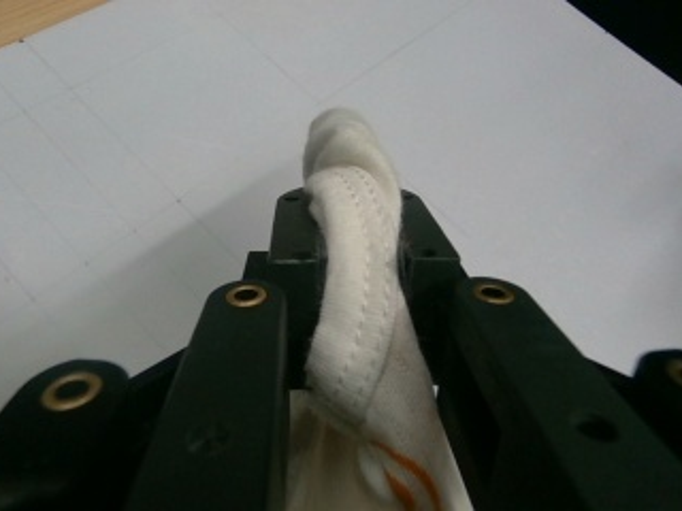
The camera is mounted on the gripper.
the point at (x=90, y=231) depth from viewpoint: 24.3 centimeters
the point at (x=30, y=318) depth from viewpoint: 21.8 centimeters
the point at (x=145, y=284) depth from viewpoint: 23.8 centimeters
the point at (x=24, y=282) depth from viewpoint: 22.4 centimeters
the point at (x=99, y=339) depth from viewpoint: 22.2 centimeters
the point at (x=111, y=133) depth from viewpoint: 26.9 centimeters
